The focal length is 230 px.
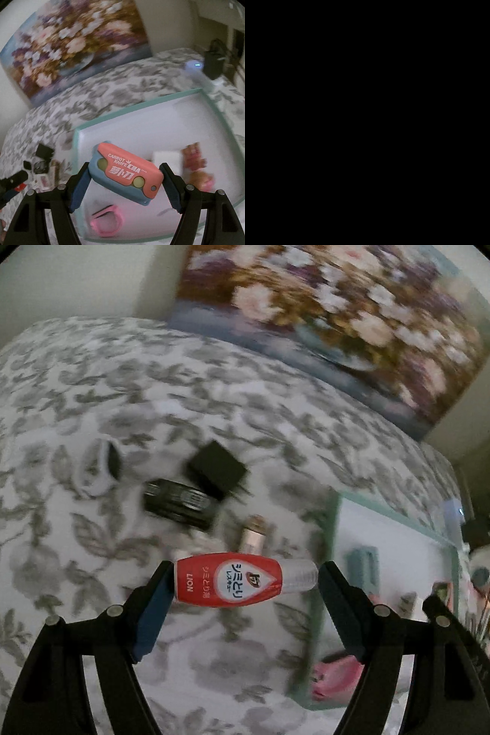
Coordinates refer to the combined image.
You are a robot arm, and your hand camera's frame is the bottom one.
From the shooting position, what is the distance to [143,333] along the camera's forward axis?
0.330m

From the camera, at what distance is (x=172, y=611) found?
169 mm

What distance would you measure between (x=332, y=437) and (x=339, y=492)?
0.384 ft

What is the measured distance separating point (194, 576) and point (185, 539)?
10.8 centimetres

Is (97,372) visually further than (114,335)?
No

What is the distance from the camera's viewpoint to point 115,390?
254mm

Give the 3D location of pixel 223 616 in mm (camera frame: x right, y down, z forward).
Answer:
(-19, 109, 178)

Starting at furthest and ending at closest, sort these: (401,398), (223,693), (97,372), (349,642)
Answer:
1. (401,398)
2. (97,372)
3. (223,693)
4. (349,642)

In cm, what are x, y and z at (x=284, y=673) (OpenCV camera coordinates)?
(3.7, 16.9, 16.4)

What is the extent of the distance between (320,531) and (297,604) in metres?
0.084

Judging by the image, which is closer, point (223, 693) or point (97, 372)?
point (223, 693)

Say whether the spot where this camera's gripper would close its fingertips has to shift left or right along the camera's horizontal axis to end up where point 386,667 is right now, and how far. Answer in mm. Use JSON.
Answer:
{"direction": "right", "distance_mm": 41}

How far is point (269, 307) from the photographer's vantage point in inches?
11.87

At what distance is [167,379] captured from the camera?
0.929 feet

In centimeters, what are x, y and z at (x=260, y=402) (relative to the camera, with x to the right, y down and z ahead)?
(2.2, -12.2, 30.5)

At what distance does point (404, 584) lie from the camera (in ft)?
0.776

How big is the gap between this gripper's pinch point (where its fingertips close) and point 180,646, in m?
0.107

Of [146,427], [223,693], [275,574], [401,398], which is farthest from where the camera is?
[401,398]

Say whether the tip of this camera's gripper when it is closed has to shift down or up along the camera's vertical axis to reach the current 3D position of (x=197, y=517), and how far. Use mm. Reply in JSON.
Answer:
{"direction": "up", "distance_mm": 19}

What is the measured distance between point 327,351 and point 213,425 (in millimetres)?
261

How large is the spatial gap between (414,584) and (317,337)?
420 mm

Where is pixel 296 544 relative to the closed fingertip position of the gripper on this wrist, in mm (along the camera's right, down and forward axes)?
(52, 12, 99)

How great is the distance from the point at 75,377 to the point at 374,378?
1.662ft

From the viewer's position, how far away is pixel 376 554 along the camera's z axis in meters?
0.225

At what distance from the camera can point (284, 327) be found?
1.067 ft

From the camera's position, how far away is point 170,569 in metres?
0.102
